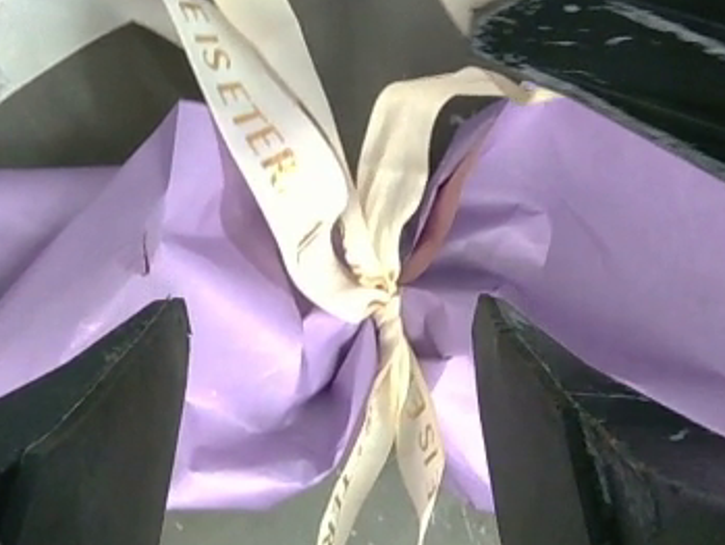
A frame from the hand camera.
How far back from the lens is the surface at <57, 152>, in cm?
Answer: 25.2 centimetres
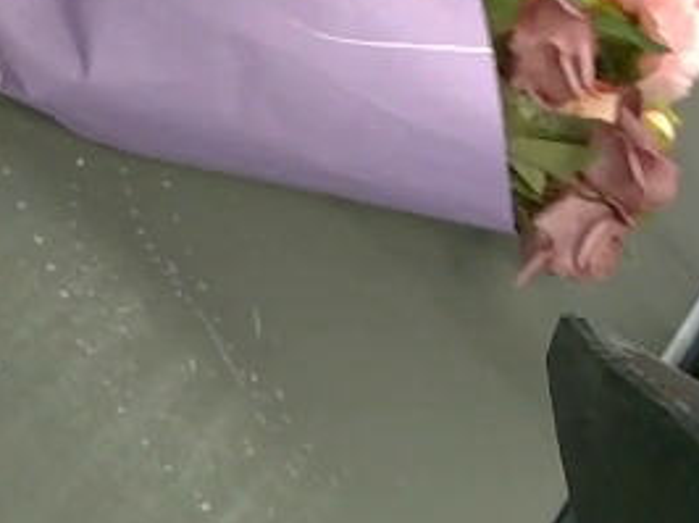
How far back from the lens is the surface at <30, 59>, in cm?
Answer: 35.9 centimetres
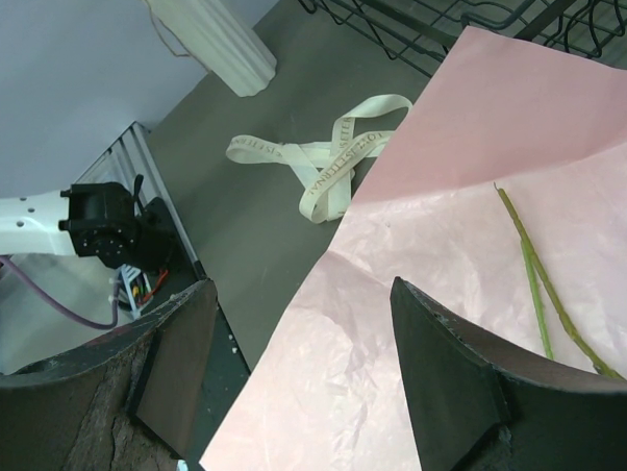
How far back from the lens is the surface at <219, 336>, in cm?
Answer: 49.2 centimetres
